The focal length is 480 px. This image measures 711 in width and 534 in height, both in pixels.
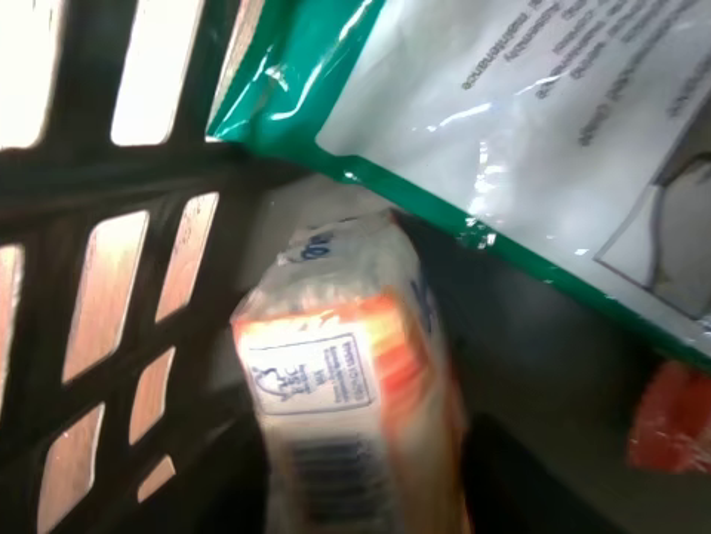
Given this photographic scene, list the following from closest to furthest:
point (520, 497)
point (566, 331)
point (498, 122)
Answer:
point (520, 497), point (498, 122), point (566, 331)

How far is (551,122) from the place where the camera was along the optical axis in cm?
8.6

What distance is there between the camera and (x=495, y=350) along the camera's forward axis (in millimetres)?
117

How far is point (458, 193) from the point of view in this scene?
9.6 cm

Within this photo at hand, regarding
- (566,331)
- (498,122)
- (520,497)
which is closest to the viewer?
(520,497)

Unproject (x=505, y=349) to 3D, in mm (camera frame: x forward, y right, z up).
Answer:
(117, 37, -20)

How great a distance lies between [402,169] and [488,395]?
6.3cm

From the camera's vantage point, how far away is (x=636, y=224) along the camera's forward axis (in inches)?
3.66

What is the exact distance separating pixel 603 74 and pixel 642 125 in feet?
0.04

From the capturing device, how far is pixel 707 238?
91 millimetres

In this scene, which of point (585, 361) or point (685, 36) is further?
point (585, 361)

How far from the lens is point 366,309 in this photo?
69mm

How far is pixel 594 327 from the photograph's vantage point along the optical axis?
0.11m

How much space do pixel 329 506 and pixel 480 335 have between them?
5.6 cm

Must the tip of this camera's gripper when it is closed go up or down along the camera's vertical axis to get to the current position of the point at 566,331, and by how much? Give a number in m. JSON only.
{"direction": "up", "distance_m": 0.019}

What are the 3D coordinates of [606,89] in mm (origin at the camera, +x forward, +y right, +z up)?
(83, 44, 31)

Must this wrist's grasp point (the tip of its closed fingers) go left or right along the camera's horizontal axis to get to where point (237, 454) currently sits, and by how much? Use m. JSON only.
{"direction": "left", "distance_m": 0.019}

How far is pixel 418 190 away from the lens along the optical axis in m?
0.10

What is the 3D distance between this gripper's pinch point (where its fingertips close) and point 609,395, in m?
0.07

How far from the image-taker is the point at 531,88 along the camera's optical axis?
0.274ft

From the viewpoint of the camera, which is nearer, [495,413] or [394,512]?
[394,512]

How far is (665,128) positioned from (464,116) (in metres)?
0.04

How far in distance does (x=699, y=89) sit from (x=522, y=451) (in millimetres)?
70

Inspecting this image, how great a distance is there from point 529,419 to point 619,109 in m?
0.08

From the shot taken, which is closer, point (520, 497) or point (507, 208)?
point (520, 497)

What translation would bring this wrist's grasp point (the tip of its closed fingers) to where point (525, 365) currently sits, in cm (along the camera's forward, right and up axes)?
(2.2, 4.2, 1.0)

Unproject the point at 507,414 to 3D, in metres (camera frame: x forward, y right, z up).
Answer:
(0.122, 0.039, -0.038)
